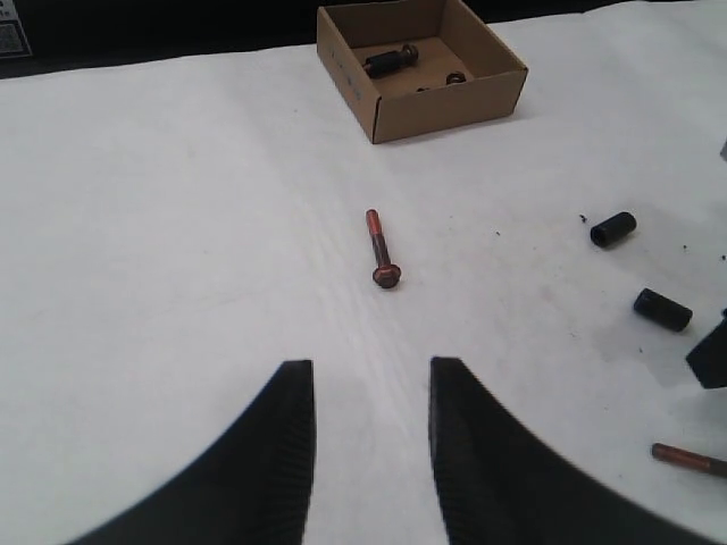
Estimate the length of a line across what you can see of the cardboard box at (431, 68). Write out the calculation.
True size ~ 17.5 cm
Edges: (331, 76), (520, 61)
Size in pixels = sqrt((520 - 331)**2 + (76 - 61)**2) = 190 px
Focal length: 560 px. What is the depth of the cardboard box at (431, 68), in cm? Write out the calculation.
Depth = focal length * true size / size in pixels = 560 * 17.5 / 190 = 51.6 cm
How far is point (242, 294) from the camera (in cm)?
37.9
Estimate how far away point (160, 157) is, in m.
0.458
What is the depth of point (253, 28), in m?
0.577
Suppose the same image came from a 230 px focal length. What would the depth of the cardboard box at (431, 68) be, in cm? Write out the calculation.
Depth = focal length * true size / size in pixels = 230 * 17.5 / 190 = 21.2 cm
